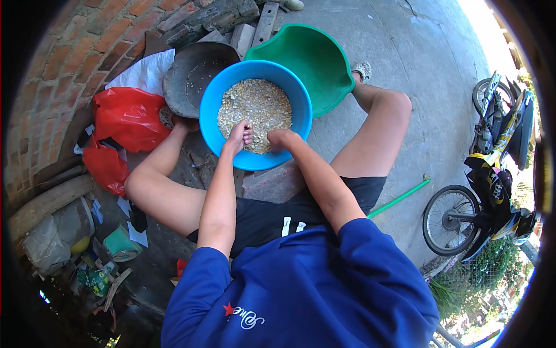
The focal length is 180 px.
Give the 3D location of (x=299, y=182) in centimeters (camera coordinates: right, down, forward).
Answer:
(6.9, 1.4, 53.1)

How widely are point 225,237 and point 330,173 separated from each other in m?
0.263

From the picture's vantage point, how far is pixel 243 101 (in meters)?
0.643

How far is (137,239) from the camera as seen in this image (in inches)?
46.46

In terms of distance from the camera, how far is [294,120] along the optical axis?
67.3 cm

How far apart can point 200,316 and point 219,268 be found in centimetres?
9.9

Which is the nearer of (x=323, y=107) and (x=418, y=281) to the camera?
(x=418, y=281)

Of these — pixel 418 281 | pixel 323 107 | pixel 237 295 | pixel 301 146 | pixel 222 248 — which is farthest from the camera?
pixel 323 107

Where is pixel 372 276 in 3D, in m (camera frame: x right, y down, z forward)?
(0.137, 0.139, 0.197)

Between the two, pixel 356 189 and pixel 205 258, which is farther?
pixel 356 189

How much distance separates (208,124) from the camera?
0.592 meters

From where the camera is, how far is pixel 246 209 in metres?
0.459

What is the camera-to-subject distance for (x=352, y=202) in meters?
0.331

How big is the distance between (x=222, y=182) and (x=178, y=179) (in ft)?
2.442

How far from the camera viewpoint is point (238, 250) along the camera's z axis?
1.341ft

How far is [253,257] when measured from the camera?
364mm

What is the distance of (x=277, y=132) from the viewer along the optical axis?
0.560m

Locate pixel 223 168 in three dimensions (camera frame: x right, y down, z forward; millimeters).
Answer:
(-141, -26, 469)

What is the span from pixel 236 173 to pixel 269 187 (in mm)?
506

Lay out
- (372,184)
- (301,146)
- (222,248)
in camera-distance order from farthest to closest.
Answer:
(301,146), (372,184), (222,248)

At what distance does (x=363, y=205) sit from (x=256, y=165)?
38.0cm

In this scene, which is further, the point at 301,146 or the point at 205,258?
the point at 301,146

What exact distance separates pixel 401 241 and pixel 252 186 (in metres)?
1.407
